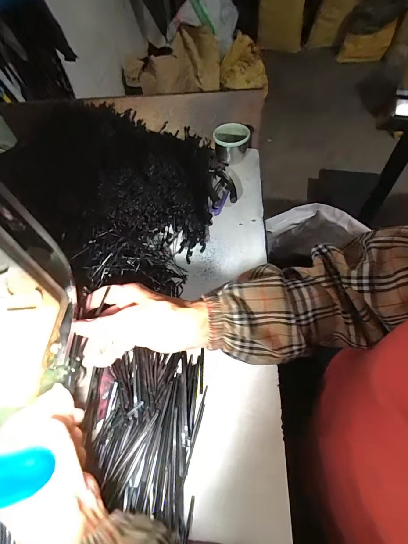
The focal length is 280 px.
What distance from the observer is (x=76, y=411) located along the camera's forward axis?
0.863 feet

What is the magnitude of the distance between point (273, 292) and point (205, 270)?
0.516 feet

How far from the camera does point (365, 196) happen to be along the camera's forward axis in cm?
173.0

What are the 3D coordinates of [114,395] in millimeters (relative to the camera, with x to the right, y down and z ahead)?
(-104, 144, 327)

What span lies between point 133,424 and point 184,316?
0.443 ft

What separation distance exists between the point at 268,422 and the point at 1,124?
2.323ft

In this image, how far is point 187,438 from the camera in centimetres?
29.9

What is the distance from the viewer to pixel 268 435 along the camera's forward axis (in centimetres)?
30.2

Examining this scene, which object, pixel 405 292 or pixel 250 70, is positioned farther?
pixel 250 70

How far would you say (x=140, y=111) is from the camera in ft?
1.828

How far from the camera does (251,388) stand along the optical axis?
0.329m

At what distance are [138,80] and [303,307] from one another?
5.323 feet

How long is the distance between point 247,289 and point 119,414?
0.200m

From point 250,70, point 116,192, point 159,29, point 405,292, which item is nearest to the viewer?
point 405,292

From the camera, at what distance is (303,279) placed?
32.1 cm

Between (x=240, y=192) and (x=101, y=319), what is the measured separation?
0.343 meters

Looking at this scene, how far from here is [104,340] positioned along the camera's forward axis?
302 millimetres

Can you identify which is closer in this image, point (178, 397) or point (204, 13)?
point (178, 397)

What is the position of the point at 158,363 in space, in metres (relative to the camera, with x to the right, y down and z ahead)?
(-0.057, 0.115, 0.349)

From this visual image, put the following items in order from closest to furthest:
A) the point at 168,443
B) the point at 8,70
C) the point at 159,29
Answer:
the point at 168,443
the point at 8,70
the point at 159,29

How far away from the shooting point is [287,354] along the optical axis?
30.5cm

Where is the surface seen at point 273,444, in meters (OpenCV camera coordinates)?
(0.074, 0.183, 0.297)

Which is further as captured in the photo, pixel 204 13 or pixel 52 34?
pixel 204 13
